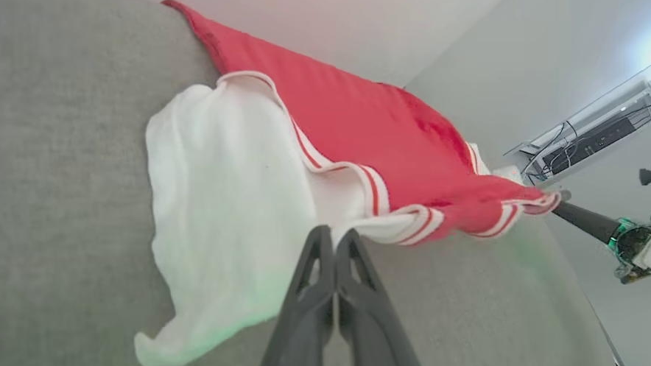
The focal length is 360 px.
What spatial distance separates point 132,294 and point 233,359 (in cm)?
5.5

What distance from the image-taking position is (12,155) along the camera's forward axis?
16.6 cm

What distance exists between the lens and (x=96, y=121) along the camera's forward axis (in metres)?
0.204

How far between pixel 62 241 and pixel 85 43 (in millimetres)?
145

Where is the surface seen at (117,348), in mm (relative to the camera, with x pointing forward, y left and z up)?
(148, 85, -68)

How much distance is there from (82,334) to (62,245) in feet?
0.131

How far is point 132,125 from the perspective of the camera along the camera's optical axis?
21.7 cm

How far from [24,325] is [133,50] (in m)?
0.192

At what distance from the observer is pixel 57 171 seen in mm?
175

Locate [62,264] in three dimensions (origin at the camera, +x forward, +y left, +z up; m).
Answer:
(0.154, 0.111, -0.034)

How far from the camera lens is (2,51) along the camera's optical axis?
0.640 feet

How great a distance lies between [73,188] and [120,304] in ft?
0.203

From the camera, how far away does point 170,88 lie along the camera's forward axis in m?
0.255

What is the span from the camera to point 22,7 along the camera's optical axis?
219mm

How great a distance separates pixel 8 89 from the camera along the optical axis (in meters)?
0.184

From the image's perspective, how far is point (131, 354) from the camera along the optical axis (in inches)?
5.90

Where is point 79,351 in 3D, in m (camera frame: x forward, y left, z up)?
(0.140, 0.096, -0.065)
